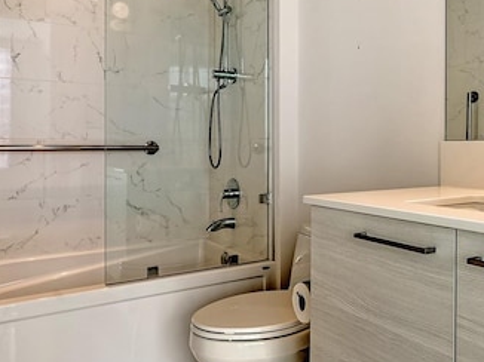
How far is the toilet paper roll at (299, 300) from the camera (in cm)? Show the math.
Endpoints: (302, 281), (302, 323)
Actual size ≈ 13.8 cm
Size in the image = 323 - 281 = 42 px
Focal length ≈ 470 px
Distance from the camera = focal length · actual size / size in the image = 470 · 13.8 / 42 = 154.4 cm
